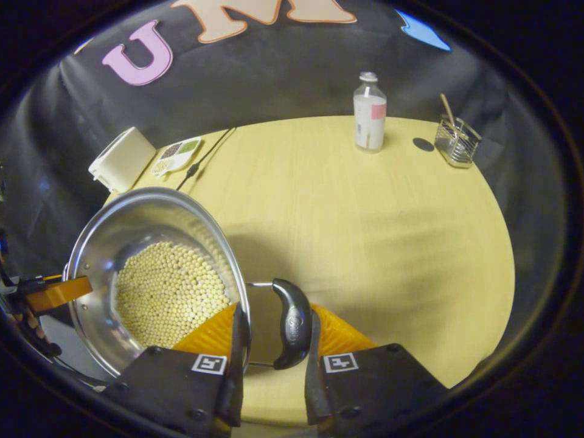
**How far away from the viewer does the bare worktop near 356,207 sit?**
30.6 centimetres

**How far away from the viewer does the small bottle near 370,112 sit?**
28.2 centimetres

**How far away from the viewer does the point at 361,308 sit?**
22.0 centimetres

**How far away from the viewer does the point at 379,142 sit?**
34.4 centimetres

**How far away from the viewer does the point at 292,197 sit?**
34.1 centimetres

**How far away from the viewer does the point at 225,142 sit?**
49.1 centimetres

